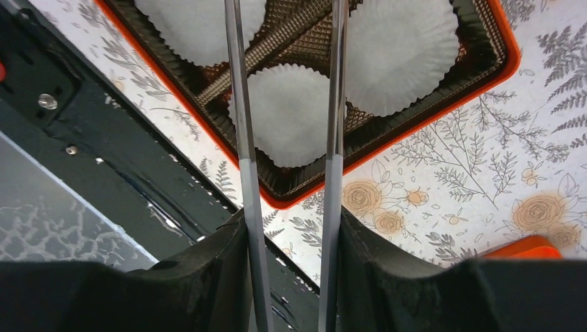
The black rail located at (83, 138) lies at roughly 30 centimetres from the camera.
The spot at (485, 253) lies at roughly 31 centimetres from the camera.
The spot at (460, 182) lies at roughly 28 centimetres from the camera.
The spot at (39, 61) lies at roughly 26 centimetres from the camera.
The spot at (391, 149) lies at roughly 28 centimetres from the camera.
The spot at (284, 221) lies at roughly 32 centimetres from the camera.
